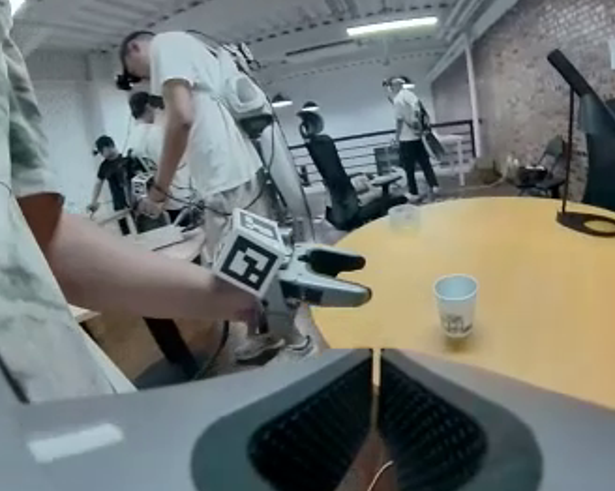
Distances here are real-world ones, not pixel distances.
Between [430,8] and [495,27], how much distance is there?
129.7 centimetres

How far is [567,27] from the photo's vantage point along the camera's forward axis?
4.043 feet

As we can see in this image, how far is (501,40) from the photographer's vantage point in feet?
7.741

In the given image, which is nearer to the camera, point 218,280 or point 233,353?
point 218,280

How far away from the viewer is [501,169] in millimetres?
3266

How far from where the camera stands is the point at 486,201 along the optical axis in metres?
0.936

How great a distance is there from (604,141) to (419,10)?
3935mm

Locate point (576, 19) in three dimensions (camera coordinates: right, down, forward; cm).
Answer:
(191.7, -170.5, 109.8)

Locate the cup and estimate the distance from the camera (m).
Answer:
(456, 306), 0.387 m

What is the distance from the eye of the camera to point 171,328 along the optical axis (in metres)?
1.320

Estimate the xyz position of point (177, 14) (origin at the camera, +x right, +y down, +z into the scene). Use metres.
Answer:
(-1.725, -2.640, 2.763)

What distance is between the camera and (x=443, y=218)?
2.936ft

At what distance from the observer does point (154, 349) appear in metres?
1.776

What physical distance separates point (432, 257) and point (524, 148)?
9.993 feet

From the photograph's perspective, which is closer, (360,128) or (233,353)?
(233,353)

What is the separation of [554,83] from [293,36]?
3.837 metres

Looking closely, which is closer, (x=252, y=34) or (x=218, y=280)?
(x=218, y=280)

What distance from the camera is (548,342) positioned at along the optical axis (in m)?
0.327
